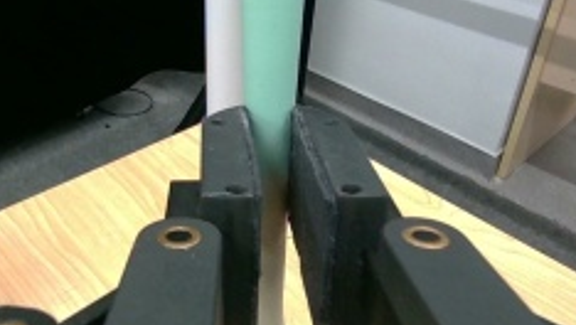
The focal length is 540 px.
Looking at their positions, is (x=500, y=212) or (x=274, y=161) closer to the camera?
(x=274, y=161)

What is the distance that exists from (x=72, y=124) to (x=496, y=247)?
1.524 metres

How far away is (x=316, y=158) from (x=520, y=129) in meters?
1.566

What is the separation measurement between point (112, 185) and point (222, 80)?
452 mm

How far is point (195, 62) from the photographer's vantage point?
1.993 m

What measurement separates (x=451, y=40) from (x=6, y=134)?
1.324 m

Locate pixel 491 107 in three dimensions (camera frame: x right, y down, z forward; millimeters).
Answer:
(552, -156, 1538)

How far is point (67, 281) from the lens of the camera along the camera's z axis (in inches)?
18.75

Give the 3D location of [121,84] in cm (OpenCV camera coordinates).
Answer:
(-57.2, -26.6, 177.6)

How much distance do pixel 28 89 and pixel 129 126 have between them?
35.9 centimetres

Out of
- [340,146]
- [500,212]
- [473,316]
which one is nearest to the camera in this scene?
[473,316]

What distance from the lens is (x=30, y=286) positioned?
0.468 meters

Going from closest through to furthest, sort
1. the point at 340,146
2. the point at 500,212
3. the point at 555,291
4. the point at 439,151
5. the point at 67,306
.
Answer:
1. the point at 340,146
2. the point at 67,306
3. the point at 555,291
4. the point at 500,212
5. the point at 439,151

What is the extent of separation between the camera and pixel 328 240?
80 mm

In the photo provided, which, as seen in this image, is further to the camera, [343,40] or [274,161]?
[343,40]

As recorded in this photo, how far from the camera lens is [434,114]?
167.3 cm

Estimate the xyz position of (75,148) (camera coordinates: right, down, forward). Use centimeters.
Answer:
(-67.5, -4.1, 163.3)

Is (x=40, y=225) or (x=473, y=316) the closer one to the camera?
(x=473, y=316)

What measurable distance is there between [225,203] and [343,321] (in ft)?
0.088

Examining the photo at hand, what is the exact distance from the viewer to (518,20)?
1383 mm

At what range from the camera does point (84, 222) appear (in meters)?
0.536

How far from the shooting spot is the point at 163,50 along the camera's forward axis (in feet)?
6.057

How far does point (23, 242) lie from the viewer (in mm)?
509
